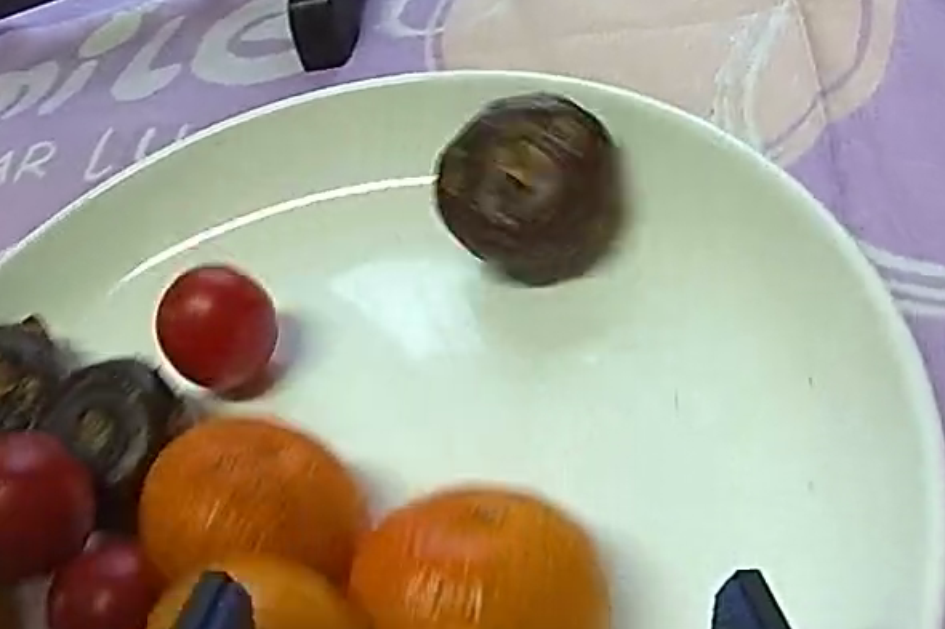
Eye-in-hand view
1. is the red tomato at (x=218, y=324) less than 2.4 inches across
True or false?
true
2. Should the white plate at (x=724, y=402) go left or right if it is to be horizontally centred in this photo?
left
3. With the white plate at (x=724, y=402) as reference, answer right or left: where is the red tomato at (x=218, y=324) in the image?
left
